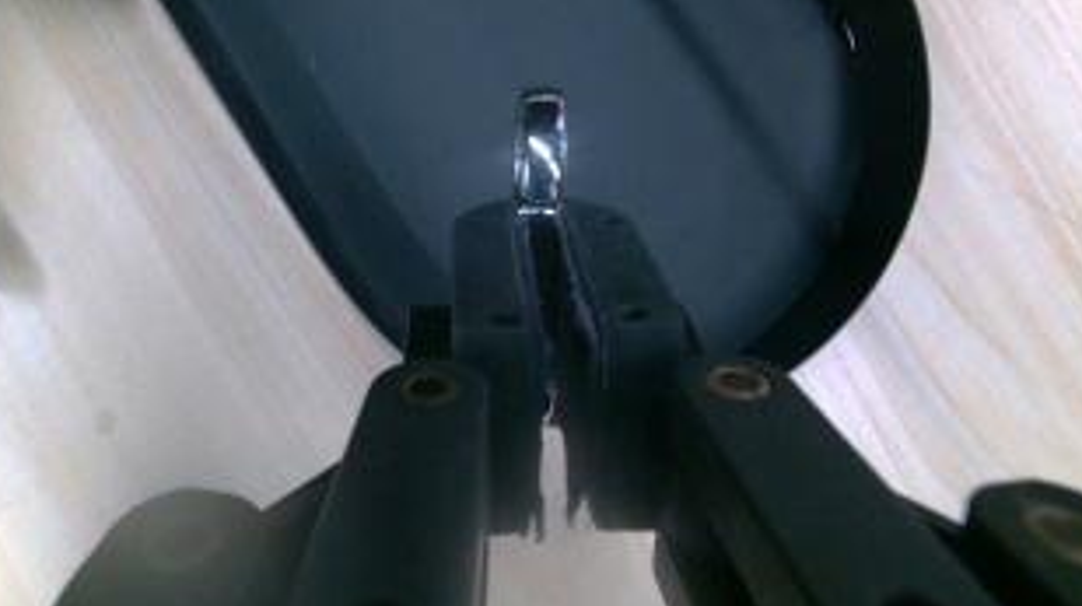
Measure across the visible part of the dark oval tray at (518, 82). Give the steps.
Physical size ≈ 18.2 cm
Endpoints: (215, 82), (926, 82)
Apparent size = 926 - 215 = 711 px
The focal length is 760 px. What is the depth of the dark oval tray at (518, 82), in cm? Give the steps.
Distance from the camera = focal length × physical size / apparent size = 760 × 18.2 / 711 = 19.5 cm
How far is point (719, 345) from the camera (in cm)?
21.2
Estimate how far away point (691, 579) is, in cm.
7.1
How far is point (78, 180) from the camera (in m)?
0.209
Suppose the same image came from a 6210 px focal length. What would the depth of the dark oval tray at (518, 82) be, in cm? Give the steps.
Distance from the camera = focal length × physical size / apparent size = 6210 × 18.2 / 711 = 159.0 cm
